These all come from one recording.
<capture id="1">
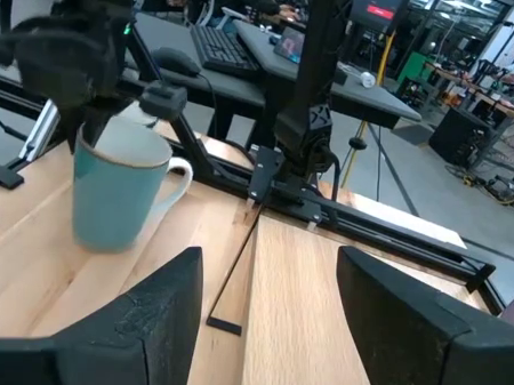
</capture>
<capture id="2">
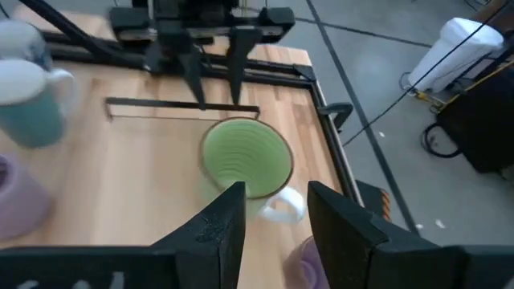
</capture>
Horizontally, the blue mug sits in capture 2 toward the left.
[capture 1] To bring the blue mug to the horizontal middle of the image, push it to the right.
